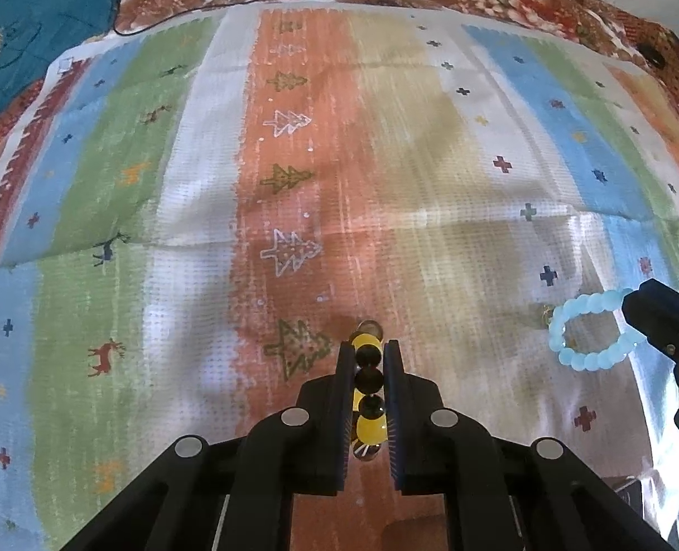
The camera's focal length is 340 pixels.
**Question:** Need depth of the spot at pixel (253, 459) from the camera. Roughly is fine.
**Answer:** 7 centimeters or so.

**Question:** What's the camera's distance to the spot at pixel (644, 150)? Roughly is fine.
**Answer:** Estimated at 33 centimeters.

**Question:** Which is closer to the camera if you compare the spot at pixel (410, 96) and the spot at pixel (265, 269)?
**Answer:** The spot at pixel (265, 269) sits closer.

